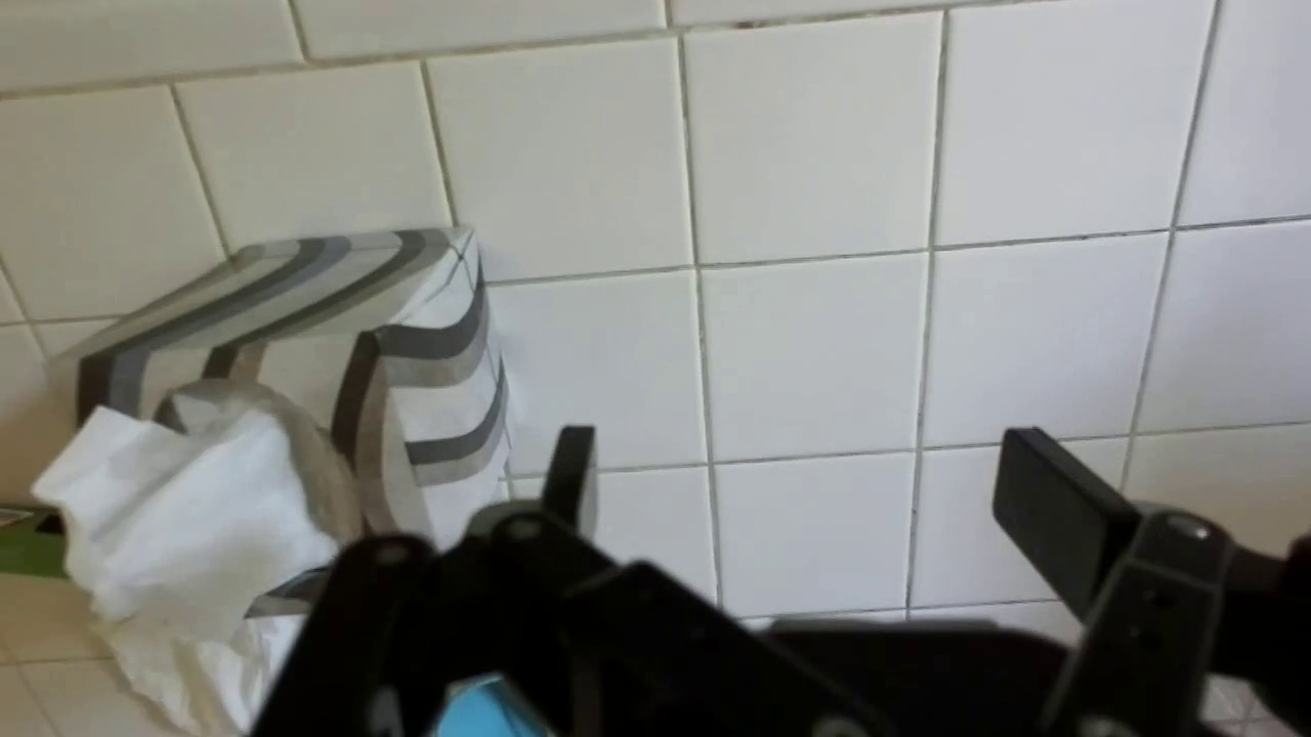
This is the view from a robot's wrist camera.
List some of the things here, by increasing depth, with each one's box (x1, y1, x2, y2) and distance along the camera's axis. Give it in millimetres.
1. striped tissue box: [65, 228, 509, 548]; 240 mm
2. green object: [0, 507, 67, 578]; 408 mm

